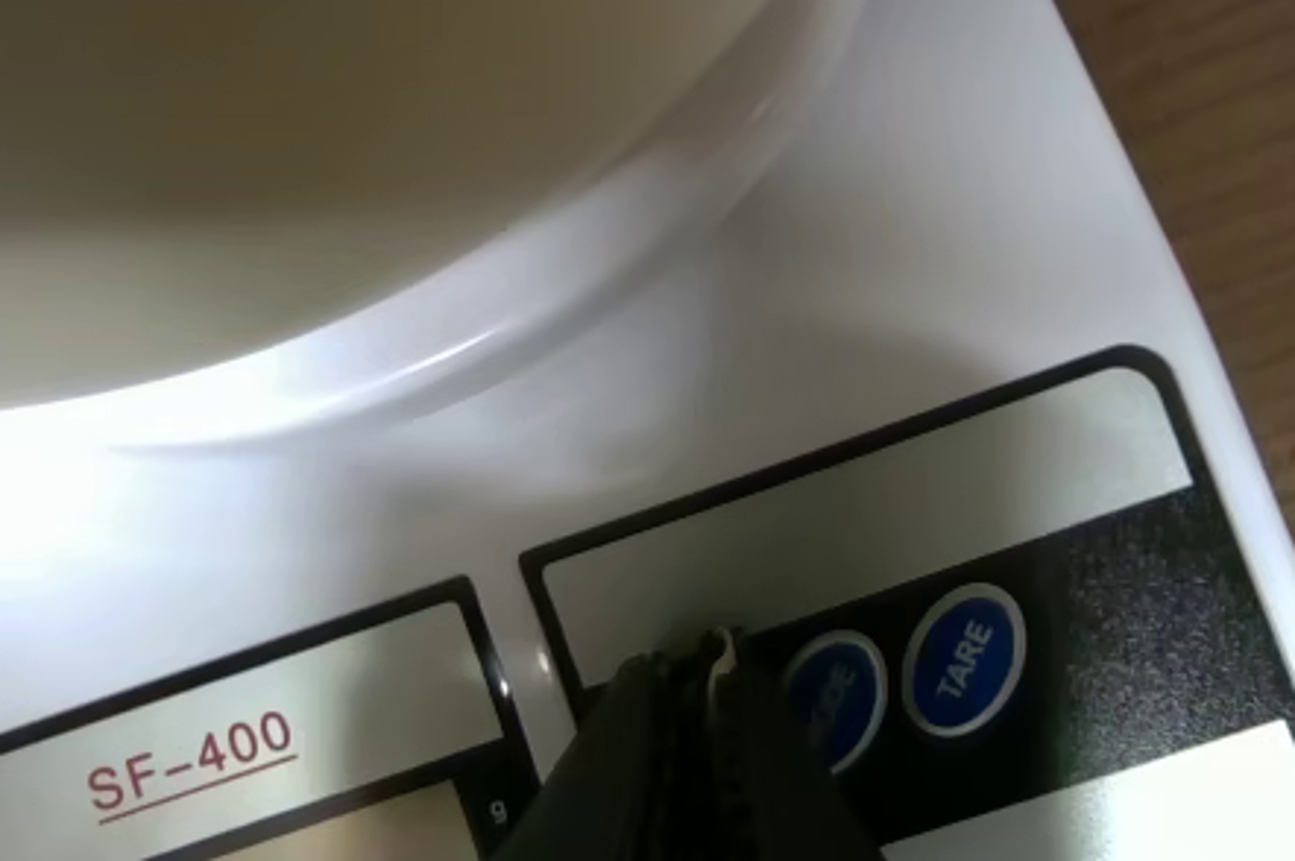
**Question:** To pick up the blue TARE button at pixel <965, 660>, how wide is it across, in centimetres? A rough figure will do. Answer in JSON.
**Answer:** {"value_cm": 1}

